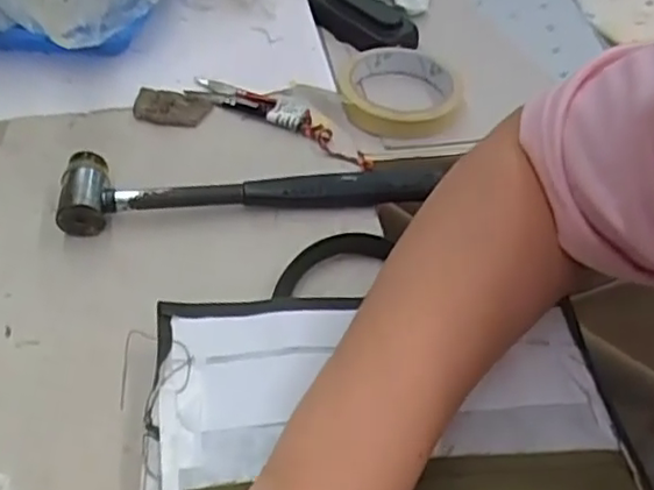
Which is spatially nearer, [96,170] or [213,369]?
[213,369]

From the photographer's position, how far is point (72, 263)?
0.435 meters

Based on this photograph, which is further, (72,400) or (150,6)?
(150,6)

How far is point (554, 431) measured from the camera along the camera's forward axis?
0.369 metres

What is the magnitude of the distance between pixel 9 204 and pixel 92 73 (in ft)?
0.489

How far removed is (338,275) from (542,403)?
0.131 metres

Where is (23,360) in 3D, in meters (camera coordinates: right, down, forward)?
(-0.165, 0.063, 0.389)

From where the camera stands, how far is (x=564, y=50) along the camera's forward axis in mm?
628

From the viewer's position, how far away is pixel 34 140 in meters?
0.502

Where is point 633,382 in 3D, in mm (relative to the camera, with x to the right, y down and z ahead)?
(317, 142, 778)

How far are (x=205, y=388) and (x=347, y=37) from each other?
37.6cm

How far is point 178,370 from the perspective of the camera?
36.0 centimetres

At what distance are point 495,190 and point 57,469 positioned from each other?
24.9cm

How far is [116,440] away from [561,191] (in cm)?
24.1

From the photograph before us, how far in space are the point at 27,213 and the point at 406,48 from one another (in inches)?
12.80

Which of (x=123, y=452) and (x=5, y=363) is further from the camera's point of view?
(x=5, y=363)

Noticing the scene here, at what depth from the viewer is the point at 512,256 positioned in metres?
0.329

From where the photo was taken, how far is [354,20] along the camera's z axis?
617mm

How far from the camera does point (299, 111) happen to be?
0.510 metres

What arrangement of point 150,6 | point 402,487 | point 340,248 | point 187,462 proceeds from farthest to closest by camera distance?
point 150,6 → point 340,248 → point 187,462 → point 402,487

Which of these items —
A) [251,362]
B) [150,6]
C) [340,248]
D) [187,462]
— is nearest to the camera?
[187,462]

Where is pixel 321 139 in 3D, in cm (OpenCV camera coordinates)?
(-0.4, -7.3, 50.1)

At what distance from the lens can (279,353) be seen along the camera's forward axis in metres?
0.372
